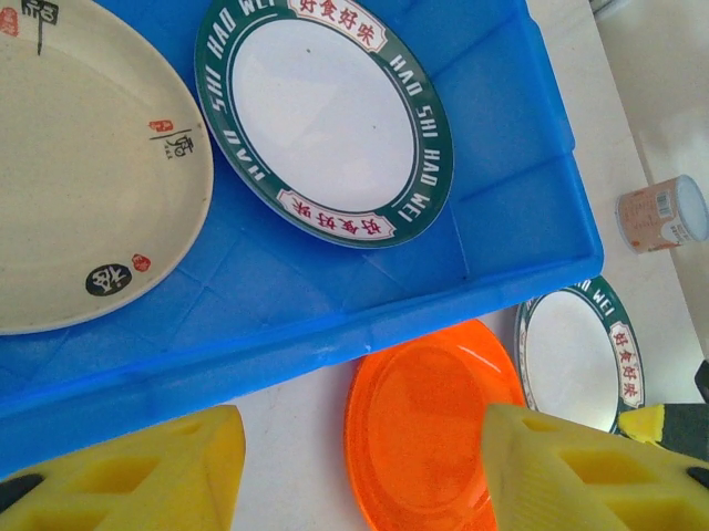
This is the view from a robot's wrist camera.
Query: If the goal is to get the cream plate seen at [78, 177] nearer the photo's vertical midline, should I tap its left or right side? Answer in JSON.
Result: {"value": "left"}
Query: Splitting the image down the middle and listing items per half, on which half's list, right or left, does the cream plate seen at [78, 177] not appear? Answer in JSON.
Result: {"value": "right"}
